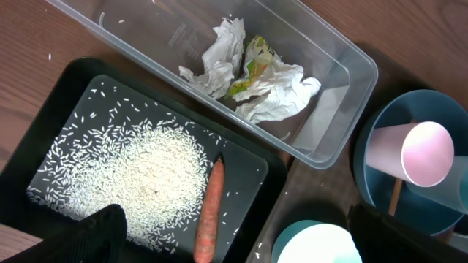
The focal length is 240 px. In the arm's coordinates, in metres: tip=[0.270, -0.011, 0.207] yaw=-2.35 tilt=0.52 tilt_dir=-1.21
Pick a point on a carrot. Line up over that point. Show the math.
Carrot: pixel (207, 231)
Spot straight below the gripper: (195, 159)
Error right in the image ≈ 0.014 m
Error up in the image ≈ -0.084 m
Image right, in the arm's axes = (cos(yaw), sin(yaw)) = (cos(-2.35), sin(-2.35)) = (-0.703, -0.711)
Image up, in the arm's axes = (-sin(yaw), cos(yaw)) = (0.711, -0.703)
Move = error right · image right + error up · image up = 0.014 · (-0.703, -0.711) + (-0.084) · (0.711, -0.703) = (-0.070, 0.049) m
Target = tip + move = (0.270, -0.011) + (-0.070, 0.049) = (0.200, 0.038) m
Length of the move = √((-0.070)² + 0.049²) = 0.085 m
Already lined up (within 0.02 m)? 0.085 ≥ 0.02, so no
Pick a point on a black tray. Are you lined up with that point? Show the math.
Black tray: pixel (26, 216)
Spot straight below the gripper: (195, 159)
Error right in the image ≈ -0.181 m
Error up in the image ≈ -0.058 m
Image right, in the arm's axes = (cos(yaw), sin(yaw)) = (cos(-2.35), sin(-2.35)) = (-0.703, -0.711)
Image up, in the arm's axes = (-sin(yaw), cos(yaw)) = (0.711, -0.703)
Move = error right · image right + error up · image up = -0.181 · (-0.703, -0.711) + (-0.058) · (0.711, -0.703) = (0.086, 0.169) m
Target = tip + move = (0.270, -0.011) + (0.086, 0.169) = (0.356, 0.158) m
Length of the move = √(0.086² + 0.169²) = 0.190 m
Lined up (within 0.02 m)? 0.190 ≥ 0.02, so no
